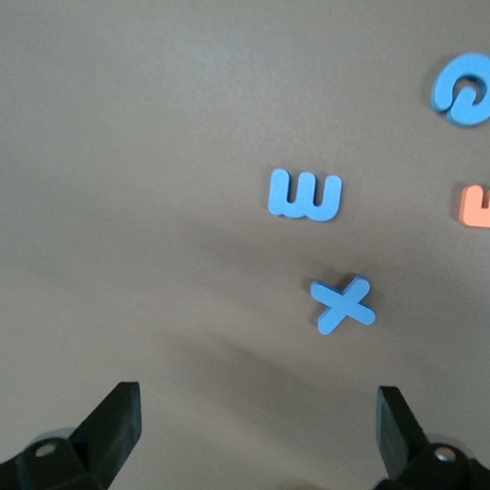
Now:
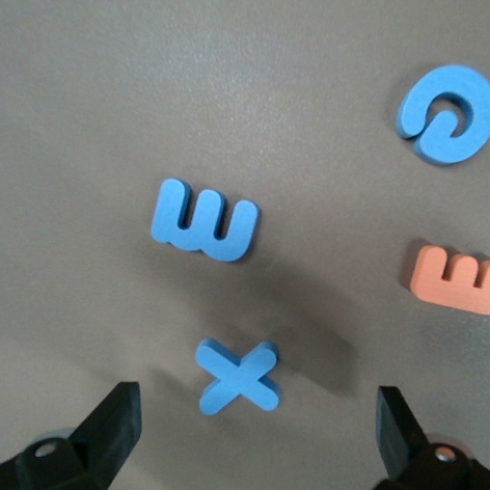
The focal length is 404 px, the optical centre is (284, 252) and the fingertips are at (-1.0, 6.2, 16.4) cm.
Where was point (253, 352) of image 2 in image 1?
[352, 283]
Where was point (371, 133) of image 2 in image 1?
[413, 112]
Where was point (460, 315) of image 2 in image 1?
out of view
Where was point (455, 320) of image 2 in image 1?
out of view
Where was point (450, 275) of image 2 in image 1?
[487, 204]
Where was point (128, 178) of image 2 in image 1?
[245, 174]
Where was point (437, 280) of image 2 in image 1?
[478, 210]
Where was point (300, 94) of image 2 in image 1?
[358, 93]
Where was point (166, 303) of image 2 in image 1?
[284, 258]
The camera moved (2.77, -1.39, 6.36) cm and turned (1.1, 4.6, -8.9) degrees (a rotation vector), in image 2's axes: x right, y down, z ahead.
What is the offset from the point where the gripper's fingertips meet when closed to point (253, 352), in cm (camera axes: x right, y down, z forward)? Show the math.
Match in image 1: (352, 283)
Lens distortion: small
With the camera's turn undone = (352, 283) rotated by (-1.1, -4.6, 8.9) degrees = (313, 298)
Disparity in x = 313 - 253 = 60 px
Pixels from centre = 313 - 284 = 29 px
Depth = (focal length · move right - pixels from centre · move ahead) / disparity = (404 · 2.77 - 29 · 6.36) / 60 = (1119.08 - 184.44) / 60 = 934.64 / 60 = 15.6 cm
Right of the camera = (x - centre x) · depth / focal length = (253 - 284) · 15.6 / 404 = -1.2 cm
Down from the camera = (y - centre y) · depth / focal length = (352 - 252) · 15.6 / 404 = 3.9 cm
From the fingertips = (right, down, depth) - fingertips = (-1.2, 3.9, 15.6) - (-1.0, 6.2, 16.4) = (-0.2, -2.3, -0.8) cm
Between the fingers? no
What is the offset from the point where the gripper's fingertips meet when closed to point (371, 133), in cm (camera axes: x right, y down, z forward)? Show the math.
Match in image 1: (413, 112)
Lens distortion: small, but the shift is too small to rely on once the turn is undone
Depth by eye ≈ 14.8 cm
Right of the camera = (x - centre x) · depth / focal length = (371 - 284) · 14.8 / 404 = 3.2 cm
Down from the camera = (y - centre y) · depth / focal length = (133 - 252) · 14.8 / 404 = -4.4 cm
From the fingertips = (right, down, depth) - fingertips = (3.2, -4.4, 14.8) - (-1.0, 6.2, 16.4) = (4.2, -10.6, -1.6) cm
Between the fingers? no
